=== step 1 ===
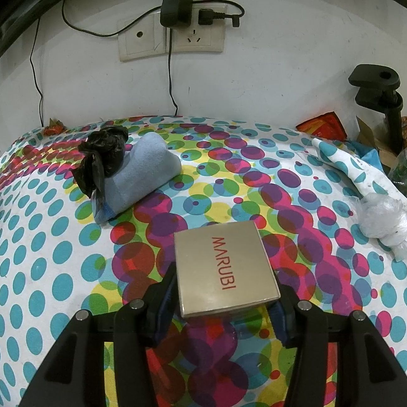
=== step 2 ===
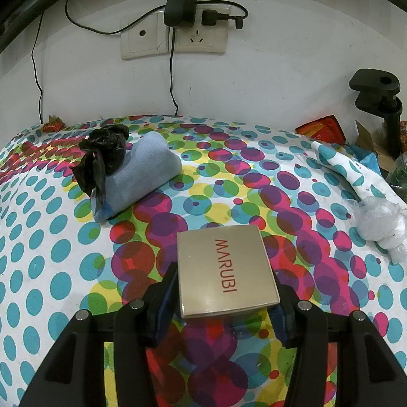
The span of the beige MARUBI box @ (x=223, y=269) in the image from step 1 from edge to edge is 4 cm.
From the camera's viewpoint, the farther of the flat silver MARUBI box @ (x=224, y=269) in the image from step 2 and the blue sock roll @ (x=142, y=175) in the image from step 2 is the blue sock roll.
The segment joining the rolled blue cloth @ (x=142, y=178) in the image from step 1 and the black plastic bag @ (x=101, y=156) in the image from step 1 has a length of 4 cm.
